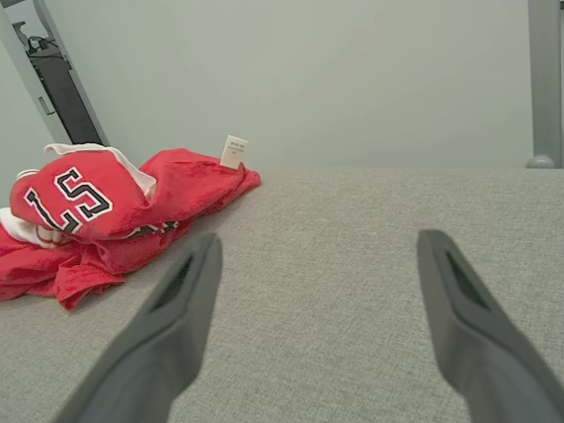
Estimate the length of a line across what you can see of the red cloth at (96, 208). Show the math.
Physical size ≈ 12.0 cm
Endpoints: (59, 156), (138, 268)
Apparent size = √((138 − 59)² + (268 − 156)²) = 137 px
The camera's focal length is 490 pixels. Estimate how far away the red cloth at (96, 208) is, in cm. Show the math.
Distance from the camera = focal length × physical size ÷ apparent size = 490 × 12.0 ÷ 137 = 42.9 cm
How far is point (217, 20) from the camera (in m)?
0.86
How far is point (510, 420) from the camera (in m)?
0.07
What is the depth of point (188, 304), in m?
0.09
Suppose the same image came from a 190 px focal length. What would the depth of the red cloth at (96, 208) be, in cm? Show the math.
Distance from the camera = focal length × physical size ÷ apparent size = 190 × 12.0 ÷ 137 = 16.6 cm
